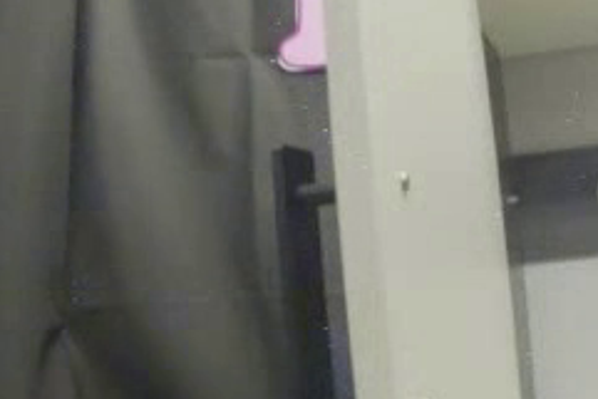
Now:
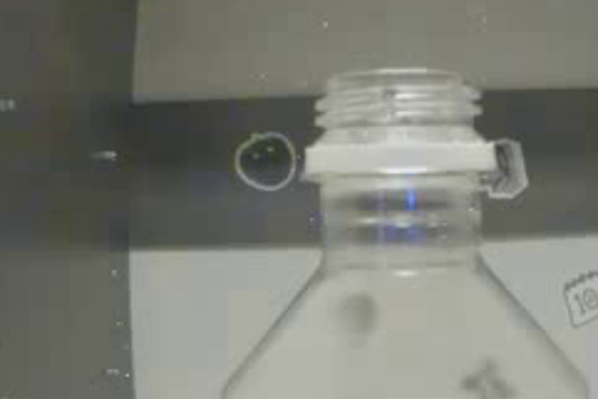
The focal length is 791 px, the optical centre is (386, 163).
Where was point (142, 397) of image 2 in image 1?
[552, 368]
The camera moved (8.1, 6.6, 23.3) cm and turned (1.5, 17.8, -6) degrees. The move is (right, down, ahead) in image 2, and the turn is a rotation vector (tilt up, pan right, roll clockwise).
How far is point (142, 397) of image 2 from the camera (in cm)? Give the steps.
In image 1: (552, 368)
Lens distortion: too large to triangulate
Estimated depth: about 54.1 cm
